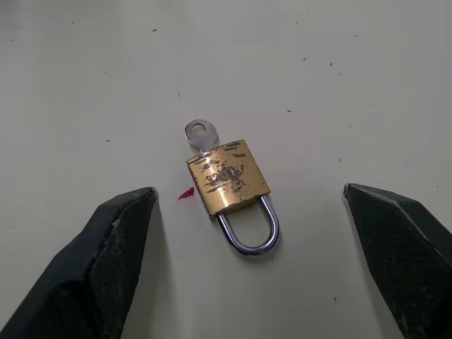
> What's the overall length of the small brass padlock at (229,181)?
Roughly 2.3 in.
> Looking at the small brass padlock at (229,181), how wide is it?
I'd say 0.9 in.
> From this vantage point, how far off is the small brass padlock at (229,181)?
Approximately 3.9 in.
